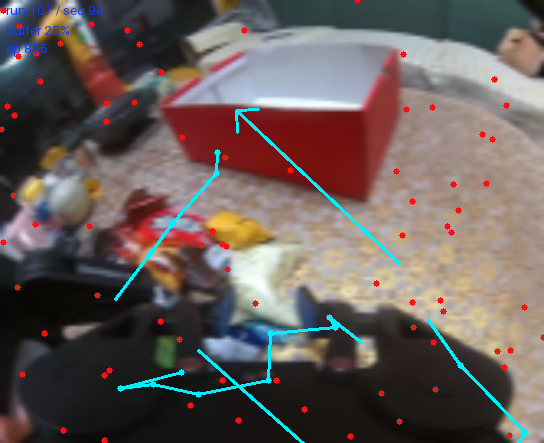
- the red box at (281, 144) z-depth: 23.5 cm.
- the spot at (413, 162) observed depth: 25.9 cm.
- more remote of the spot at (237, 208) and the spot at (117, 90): The spot at (117, 90).
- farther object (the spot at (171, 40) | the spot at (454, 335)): The spot at (171, 40).
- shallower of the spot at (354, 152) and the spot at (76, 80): The spot at (354, 152).
